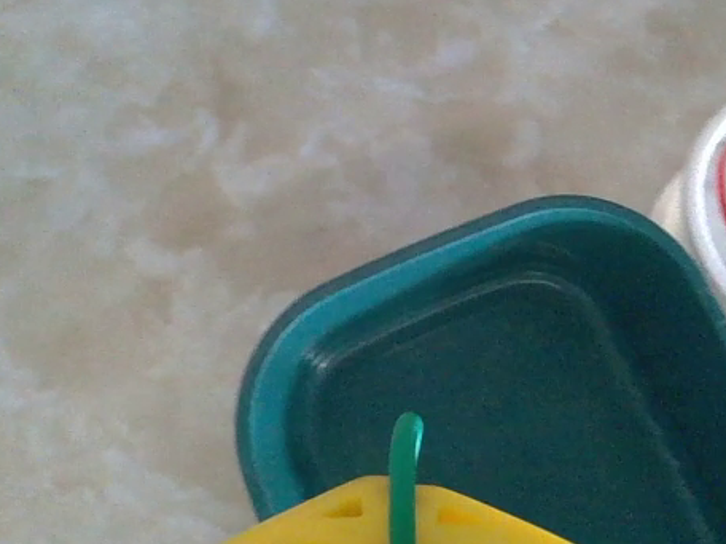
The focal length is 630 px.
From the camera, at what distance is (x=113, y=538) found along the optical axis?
0.824 feet

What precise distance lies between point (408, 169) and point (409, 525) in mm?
226

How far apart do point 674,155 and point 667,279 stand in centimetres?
9.8

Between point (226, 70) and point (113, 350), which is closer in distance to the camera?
point (113, 350)

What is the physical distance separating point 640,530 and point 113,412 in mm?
220

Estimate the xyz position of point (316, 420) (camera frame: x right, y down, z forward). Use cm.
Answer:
(-1.9, 6.0, 25.1)

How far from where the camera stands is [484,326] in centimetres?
25.9

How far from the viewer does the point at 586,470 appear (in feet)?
0.813

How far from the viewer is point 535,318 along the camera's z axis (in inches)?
10.21

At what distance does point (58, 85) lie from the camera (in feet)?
0.967

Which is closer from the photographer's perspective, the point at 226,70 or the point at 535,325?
the point at 535,325

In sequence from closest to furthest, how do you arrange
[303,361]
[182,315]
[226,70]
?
1. [303,361]
2. [182,315]
3. [226,70]

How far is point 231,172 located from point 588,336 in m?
0.171

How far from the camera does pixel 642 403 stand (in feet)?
0.826

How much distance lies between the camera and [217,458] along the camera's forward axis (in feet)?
0.843

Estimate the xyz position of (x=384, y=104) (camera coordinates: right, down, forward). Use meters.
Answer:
(0.010, -0.077, 0.290)

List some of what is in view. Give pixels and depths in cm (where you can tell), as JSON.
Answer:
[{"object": "teal tray", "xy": [374, 283], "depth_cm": 22.4}, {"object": "thin green cable", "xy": [406, 482]}]

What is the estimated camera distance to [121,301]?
0.893 ft
